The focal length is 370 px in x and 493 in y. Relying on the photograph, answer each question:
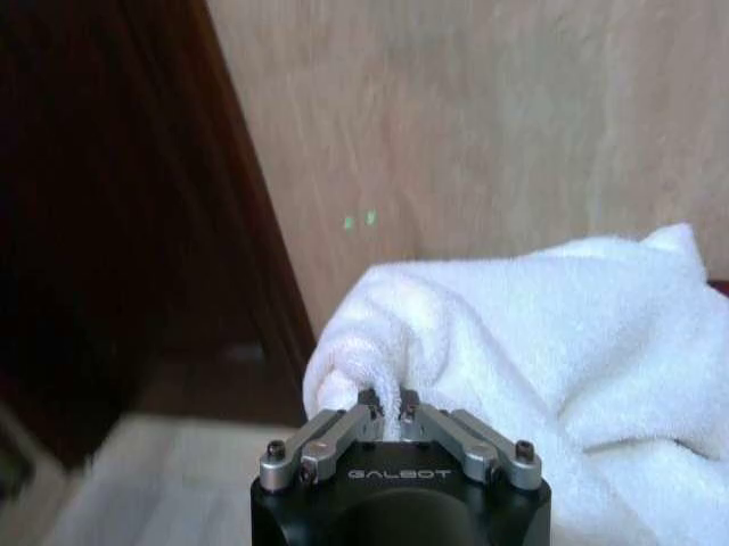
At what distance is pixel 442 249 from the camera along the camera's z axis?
0.422m

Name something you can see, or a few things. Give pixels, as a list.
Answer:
- beige wall (456, 113)
- towel (535, 341)
